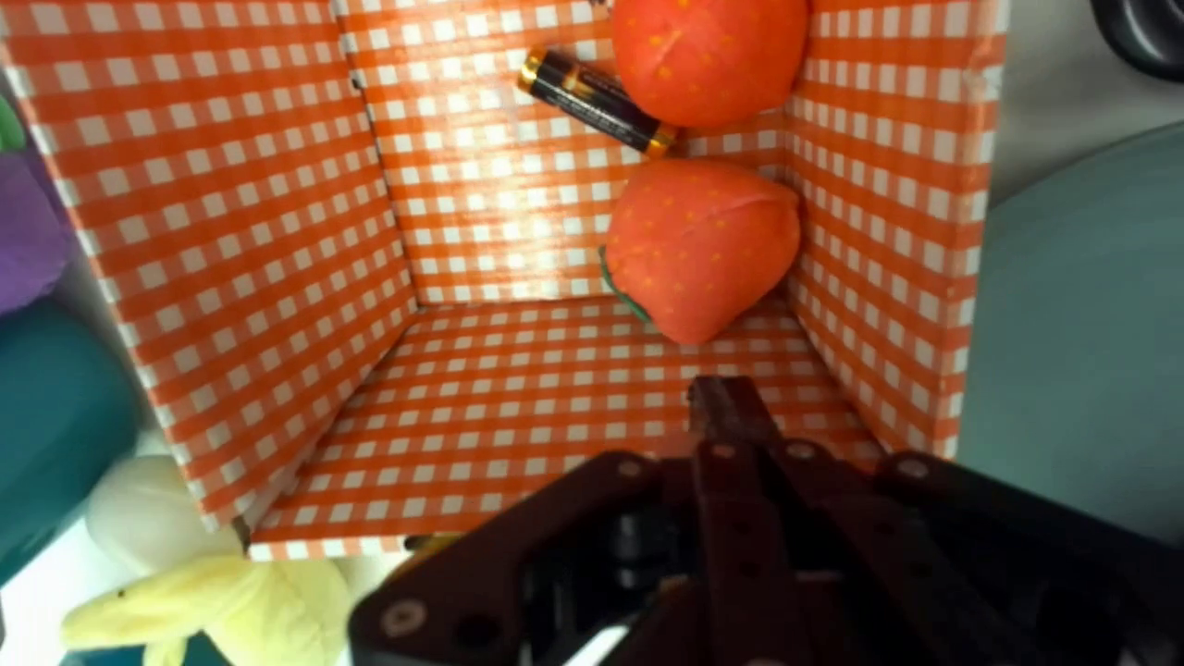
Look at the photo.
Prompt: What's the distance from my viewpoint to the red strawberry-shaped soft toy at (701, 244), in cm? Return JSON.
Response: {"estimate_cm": 19.1}

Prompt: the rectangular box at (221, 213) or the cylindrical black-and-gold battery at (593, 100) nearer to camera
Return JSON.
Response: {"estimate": "rectangular box"}

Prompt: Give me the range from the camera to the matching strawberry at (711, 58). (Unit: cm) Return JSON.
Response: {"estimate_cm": 17.7}

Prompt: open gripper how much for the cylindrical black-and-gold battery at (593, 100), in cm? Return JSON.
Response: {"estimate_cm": 1.5}

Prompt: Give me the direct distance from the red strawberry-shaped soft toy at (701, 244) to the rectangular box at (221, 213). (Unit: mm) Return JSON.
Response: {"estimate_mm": 127}

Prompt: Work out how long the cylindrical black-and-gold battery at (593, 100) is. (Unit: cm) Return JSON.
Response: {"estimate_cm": 5.2}

